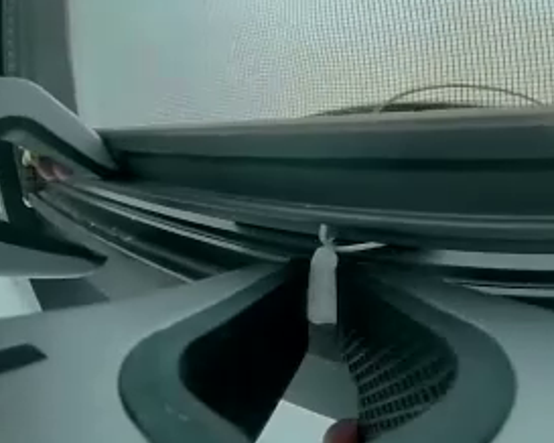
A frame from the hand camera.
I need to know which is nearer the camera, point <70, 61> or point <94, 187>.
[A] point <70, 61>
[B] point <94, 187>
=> B
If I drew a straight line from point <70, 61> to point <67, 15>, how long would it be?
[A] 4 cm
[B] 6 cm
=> B
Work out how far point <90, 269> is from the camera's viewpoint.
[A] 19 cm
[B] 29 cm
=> A
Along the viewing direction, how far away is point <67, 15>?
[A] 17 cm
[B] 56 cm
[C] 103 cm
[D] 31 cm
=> D
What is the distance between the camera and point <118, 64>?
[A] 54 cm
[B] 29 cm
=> B
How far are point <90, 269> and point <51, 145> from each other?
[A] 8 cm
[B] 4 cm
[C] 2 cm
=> A
